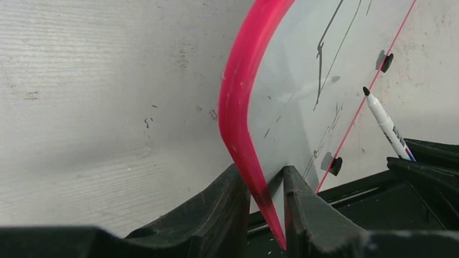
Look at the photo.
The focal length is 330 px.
How far is the marker at column 384, row 122 displaced sideways from the gripper fingers? Round it.
=> 8 cm to the right
Checking alignment with the whiteboard at column 297, row 31: does the arm go left or right?
=> Right
How much farther forward along the gripper's axis is the marker at column 384, row 122 than the fingertips? Round it.
=> Approx. 8 cm
